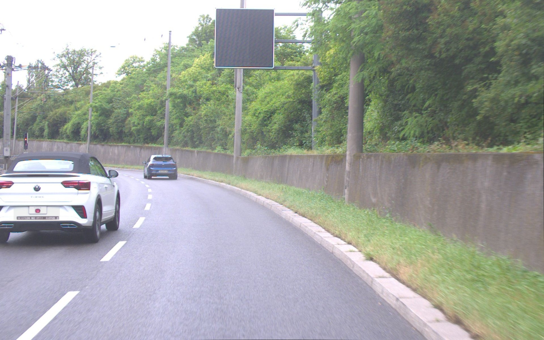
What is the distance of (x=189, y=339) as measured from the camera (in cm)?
809

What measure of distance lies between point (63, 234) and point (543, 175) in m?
7.68

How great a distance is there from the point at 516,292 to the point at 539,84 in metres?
6.86

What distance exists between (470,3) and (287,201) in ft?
36.9

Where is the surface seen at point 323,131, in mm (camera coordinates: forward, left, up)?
(36744, -2004, 1338)

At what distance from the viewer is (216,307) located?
9.70 meters

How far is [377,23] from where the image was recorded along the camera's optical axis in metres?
21.0

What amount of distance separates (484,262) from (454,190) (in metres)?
4.20

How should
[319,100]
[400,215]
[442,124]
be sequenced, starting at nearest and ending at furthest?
1. [400,215]
2. [442,124]
3. [319,100]

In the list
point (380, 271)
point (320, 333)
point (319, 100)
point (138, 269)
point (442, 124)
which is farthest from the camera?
point (319, 100)

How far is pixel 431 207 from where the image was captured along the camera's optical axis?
15346 millimetres

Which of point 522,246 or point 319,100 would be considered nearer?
point 522,246

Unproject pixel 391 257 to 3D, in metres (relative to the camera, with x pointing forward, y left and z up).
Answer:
(12.07, -1.51, -1.13)

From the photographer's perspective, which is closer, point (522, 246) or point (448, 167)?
point (522, 246)

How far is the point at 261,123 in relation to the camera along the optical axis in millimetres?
47652

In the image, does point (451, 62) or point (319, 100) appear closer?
point (451, 62)

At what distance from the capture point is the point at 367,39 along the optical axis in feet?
69.0

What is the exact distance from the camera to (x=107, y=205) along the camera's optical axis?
49.7 feet

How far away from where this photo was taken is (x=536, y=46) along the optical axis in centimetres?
1418

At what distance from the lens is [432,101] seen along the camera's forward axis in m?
22.1

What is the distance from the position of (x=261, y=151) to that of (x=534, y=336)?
42396 millimetres

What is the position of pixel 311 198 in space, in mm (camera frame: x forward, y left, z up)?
(24875, -1070, -811)

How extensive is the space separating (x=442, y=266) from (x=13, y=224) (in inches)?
285
